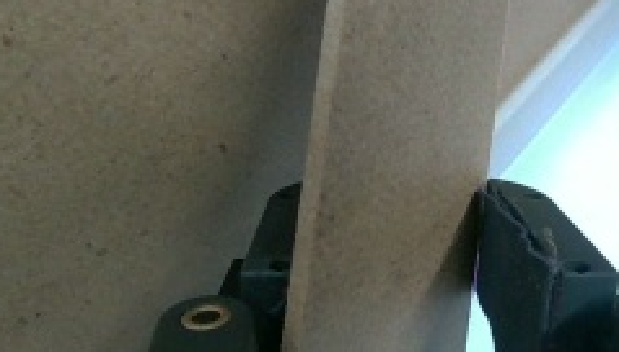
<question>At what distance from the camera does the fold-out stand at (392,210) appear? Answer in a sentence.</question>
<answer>That's 0.078 metres.</answer>
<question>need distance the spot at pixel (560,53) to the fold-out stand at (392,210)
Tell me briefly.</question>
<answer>Close to 0.141 metres.</answer>
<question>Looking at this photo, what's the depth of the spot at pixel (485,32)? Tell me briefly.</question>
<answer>Estimated at 0.094 metres.</answer>
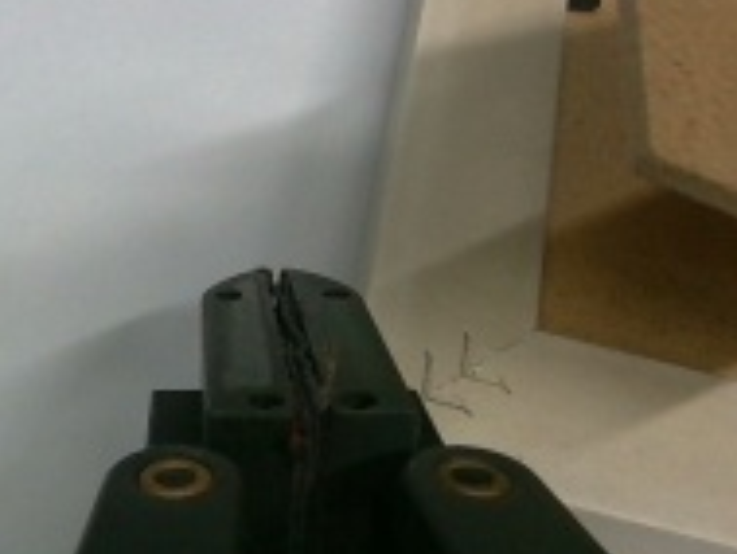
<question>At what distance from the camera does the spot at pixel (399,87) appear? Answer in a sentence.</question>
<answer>That's 0.168 metres.</answer>
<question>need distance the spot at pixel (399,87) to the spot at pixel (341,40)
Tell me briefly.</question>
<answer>Close to 0.015 metres.</answer>
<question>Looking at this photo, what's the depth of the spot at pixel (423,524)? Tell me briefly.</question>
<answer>Estimated at 0.066 metres.</answer>
